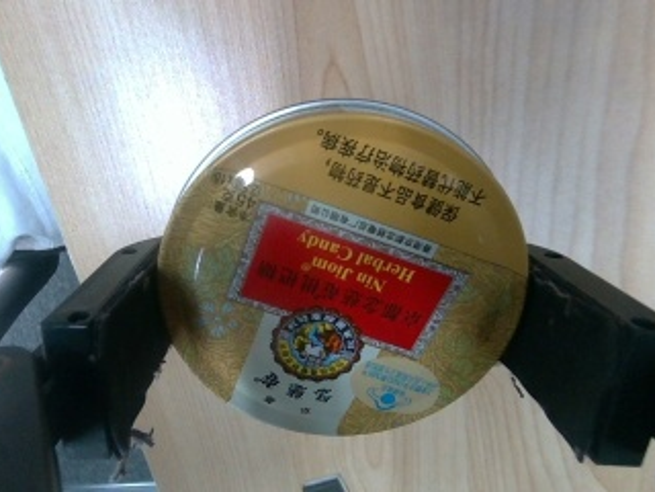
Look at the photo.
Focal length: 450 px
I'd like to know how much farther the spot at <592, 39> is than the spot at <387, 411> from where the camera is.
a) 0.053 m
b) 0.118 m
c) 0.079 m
c)
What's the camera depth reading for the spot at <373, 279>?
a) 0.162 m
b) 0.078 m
b)
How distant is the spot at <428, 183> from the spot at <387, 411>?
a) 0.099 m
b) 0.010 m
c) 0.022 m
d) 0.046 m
d)
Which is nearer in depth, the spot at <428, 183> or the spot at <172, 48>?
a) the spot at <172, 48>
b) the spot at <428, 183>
b)
